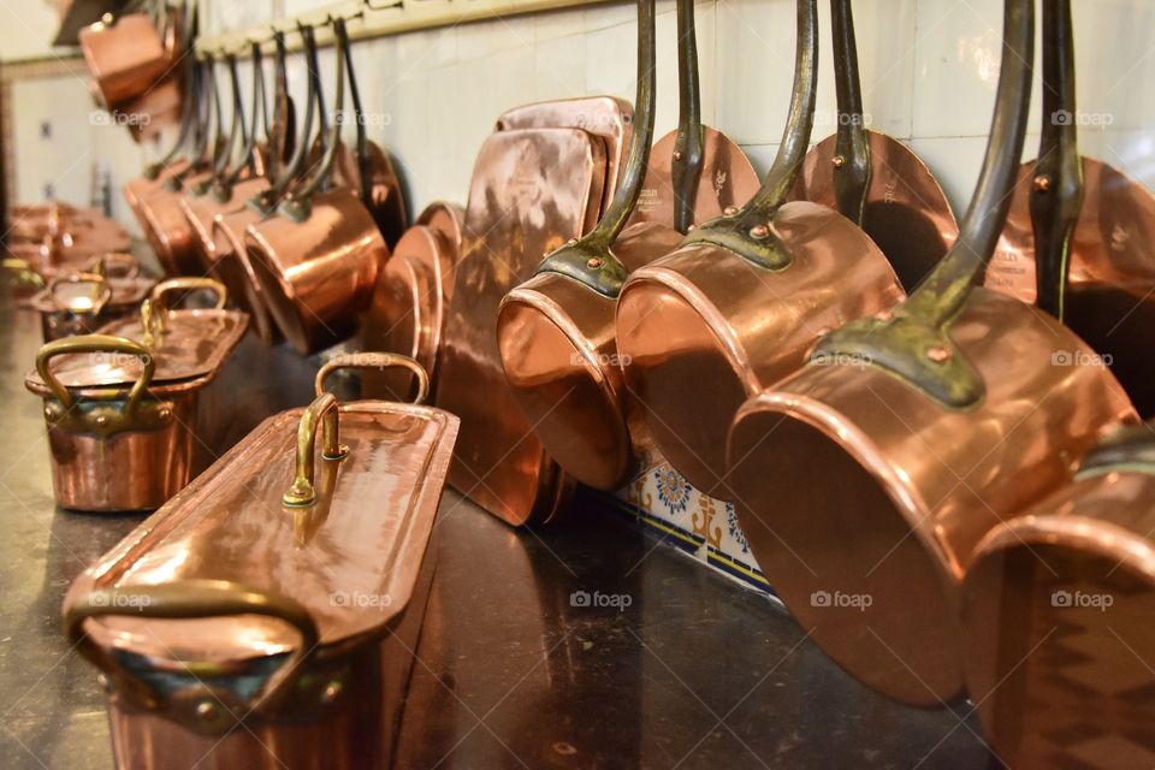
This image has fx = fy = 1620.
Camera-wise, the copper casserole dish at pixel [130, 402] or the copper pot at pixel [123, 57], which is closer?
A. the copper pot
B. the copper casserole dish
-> B. the copper casserole dish
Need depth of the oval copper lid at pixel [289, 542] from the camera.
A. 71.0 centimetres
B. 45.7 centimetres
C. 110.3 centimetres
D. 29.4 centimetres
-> C. 110.3 centimetres
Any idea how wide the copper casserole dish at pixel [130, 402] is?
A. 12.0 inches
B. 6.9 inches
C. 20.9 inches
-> B. 6.9 inches
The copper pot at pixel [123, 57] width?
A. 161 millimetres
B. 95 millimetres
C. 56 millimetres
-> A. 161 millimetres
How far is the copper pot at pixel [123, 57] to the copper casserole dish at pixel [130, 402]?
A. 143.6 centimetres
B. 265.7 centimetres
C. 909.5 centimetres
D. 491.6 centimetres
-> A. 143.6 centimetres
